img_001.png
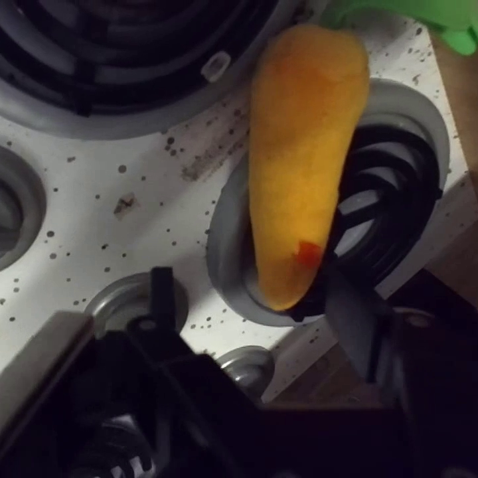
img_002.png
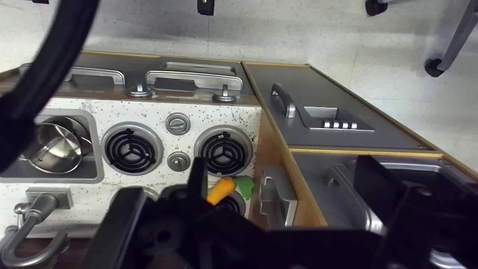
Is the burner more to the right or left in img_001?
Right
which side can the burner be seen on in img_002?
Left
